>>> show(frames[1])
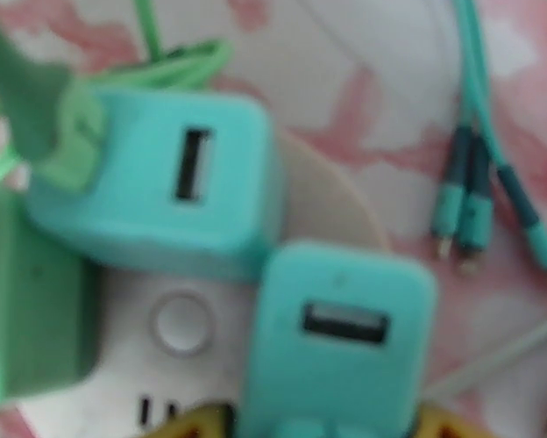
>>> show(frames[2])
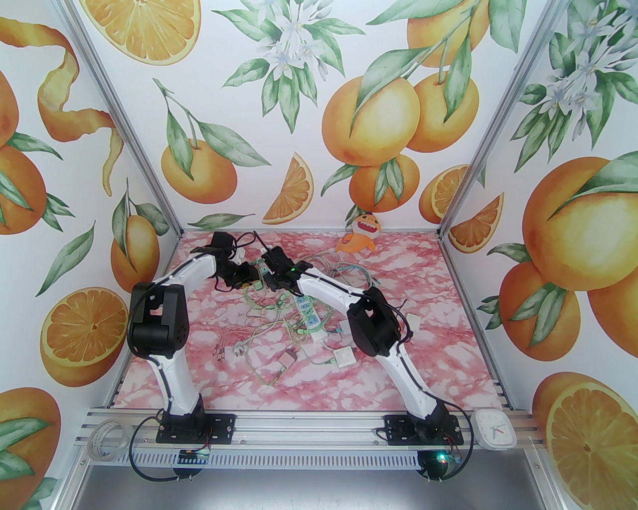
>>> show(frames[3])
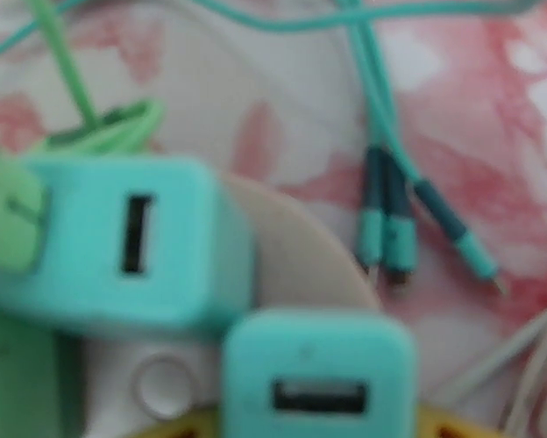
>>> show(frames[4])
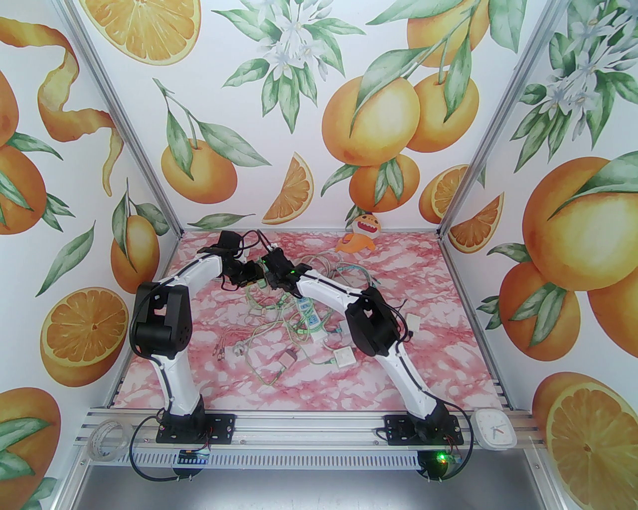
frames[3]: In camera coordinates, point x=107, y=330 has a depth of 96 mm.
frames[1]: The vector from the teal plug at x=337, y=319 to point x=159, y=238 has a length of 29 mm.
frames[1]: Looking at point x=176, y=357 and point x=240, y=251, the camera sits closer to point x=240, y=251.
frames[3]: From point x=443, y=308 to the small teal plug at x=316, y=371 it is 90 mm.
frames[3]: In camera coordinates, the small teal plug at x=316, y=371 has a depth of 74 mm.
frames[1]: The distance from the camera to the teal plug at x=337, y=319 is 82 mm.
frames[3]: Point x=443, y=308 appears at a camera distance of 154 mm.
